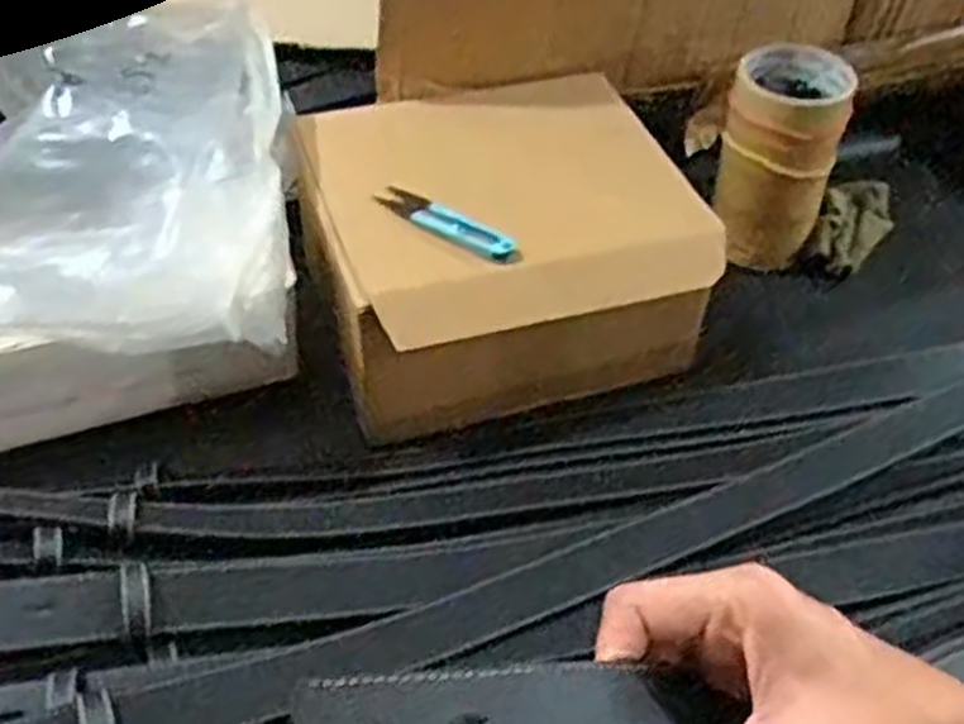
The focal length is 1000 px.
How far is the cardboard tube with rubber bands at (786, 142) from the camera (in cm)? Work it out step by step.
Opposite edges: (809, 44), (740, 265)
Actual size ~ 17.4 cm
Size in the image = sqrt((809 - 740)**2 + (265 - 44)**2) = 232 px
Depth = focal length * actual size / size in the image = 1000 * 17.4 / 232 = 75.0 cm
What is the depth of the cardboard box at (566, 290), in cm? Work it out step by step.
Opposite edges: (334, 312), (724, 224)
Actual size ~ 27.1 cm
Size in the image = sqrt((724 - 334)**2 + (312 - 224)**2) = 400 px
Depth = focal length * actual size / size in the image = 1000 * 27.1 / 400 = 67.8 cm
